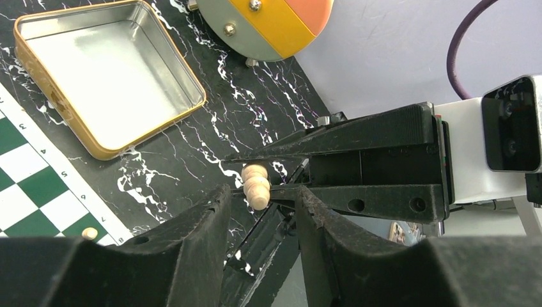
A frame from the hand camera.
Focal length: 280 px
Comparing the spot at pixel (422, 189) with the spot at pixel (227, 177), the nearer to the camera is the spot at pixel (422, 189).
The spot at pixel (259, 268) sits 50.4 centimetres from the camera.
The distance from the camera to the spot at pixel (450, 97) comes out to 62.3 centimetres.
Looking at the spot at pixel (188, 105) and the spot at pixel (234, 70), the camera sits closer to the spot at pixel (188, 105).
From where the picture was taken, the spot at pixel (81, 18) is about 37.3 centimetres away.
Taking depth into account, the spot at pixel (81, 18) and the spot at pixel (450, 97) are 71.9 centimetres apart.
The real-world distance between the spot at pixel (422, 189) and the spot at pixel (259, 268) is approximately 41.4 centimetres.
